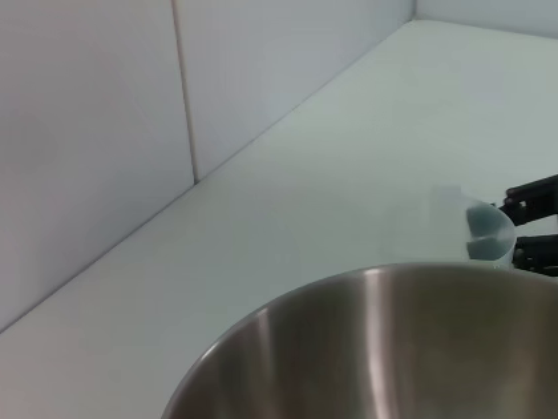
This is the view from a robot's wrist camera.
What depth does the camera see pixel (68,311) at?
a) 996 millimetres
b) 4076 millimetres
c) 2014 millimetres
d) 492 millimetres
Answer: d)
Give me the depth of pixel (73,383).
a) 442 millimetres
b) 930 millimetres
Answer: a)
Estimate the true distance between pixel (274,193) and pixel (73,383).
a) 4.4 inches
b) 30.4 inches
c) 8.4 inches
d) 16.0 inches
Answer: c)
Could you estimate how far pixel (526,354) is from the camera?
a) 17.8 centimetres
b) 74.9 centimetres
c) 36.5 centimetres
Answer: c)
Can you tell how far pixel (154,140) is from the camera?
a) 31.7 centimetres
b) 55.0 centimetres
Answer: b)
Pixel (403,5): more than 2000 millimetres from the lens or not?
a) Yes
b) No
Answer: b)
